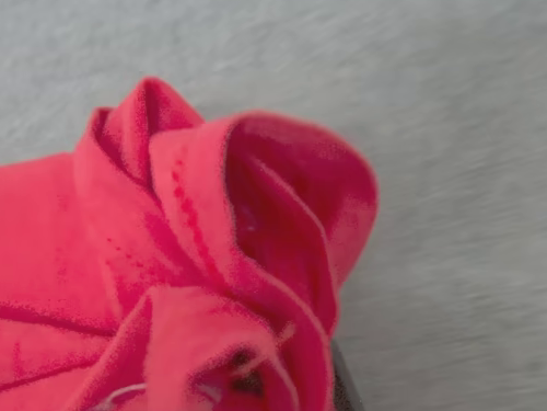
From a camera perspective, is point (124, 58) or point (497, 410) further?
point (124, 58)

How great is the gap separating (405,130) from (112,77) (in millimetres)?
91

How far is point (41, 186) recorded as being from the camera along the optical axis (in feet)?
0.506

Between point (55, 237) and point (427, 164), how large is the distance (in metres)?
0.102

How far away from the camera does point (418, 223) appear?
138 millimetres

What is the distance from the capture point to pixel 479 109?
5.74 inches

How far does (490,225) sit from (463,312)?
23mm

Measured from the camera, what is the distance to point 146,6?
0.180m

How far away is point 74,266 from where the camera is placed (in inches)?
5.77

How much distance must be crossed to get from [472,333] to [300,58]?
3.52 inches

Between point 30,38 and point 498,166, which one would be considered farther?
point 30,38

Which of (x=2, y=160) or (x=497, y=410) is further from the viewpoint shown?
(x=2, y=160)

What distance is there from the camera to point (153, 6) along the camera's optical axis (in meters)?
0.179

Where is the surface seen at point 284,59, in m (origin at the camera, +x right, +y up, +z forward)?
(0.003, 0.042, 0.162)

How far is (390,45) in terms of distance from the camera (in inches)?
6.19

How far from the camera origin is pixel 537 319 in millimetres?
126

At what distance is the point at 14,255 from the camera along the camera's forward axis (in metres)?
0.150

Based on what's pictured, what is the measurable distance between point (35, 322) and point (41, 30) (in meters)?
0.100

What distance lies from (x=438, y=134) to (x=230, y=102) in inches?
2.33

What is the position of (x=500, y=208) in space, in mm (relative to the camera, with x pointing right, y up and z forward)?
(57, -1, 136)

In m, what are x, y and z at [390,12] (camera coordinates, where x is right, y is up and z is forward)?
(0.033, 0.055, 0.161)
